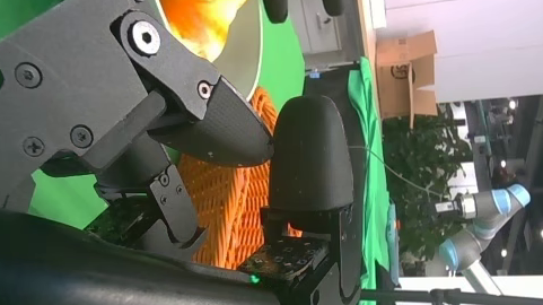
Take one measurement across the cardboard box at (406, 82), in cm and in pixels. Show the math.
True span ≈ 44.5 cm
Opposite edges: (406, 39), (407, 116)
Span in the image = √((407 - 406)² + (116 - 39)²) = 77 px
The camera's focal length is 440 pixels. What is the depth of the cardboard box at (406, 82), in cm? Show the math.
Depth = focal length · true span / span in the image = 440 · 44.5 / 77 = 254.3 cm
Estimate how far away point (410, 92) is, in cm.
255.1
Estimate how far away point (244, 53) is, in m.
0.401
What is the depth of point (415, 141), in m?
5.227
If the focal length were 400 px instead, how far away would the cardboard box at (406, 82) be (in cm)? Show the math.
Depth = focal length · true span / span in the image = 400 · 44.5 / 77 = 231.2 cm
